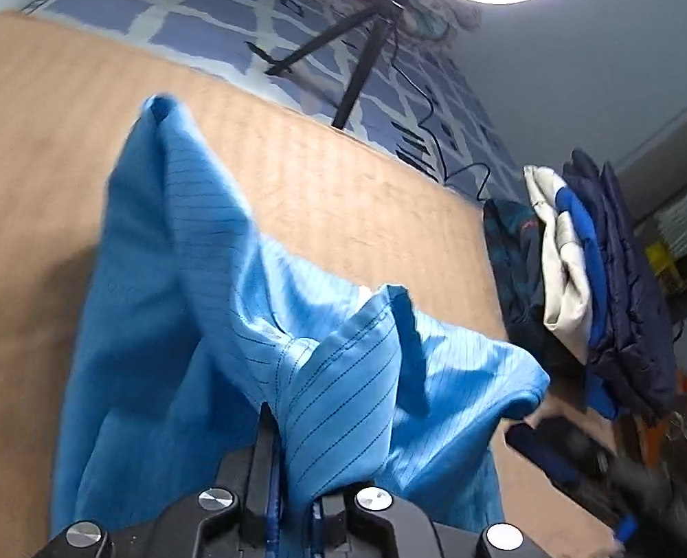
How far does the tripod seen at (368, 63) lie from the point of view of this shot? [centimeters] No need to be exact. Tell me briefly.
About 44 cm from the camera.
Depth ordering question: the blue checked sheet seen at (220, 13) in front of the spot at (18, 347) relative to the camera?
No
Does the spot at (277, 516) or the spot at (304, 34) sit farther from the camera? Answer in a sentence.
The spot at (304, 34) is the more distant one.
